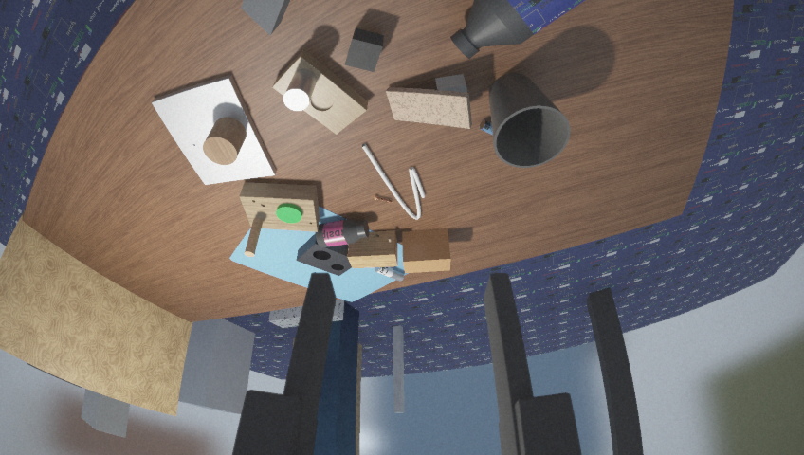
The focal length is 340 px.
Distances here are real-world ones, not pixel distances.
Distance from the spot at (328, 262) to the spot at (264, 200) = 0.212 m
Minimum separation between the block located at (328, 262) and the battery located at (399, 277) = 0.056 m
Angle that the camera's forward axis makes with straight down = 55 degrees
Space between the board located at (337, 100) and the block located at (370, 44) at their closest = 0.032 m
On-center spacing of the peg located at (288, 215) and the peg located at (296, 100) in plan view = 0.238 m
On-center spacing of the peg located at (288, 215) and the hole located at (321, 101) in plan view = 0.212 m
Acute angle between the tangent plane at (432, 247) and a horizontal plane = 90 degrees
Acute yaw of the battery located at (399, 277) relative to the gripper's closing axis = 44 degrees
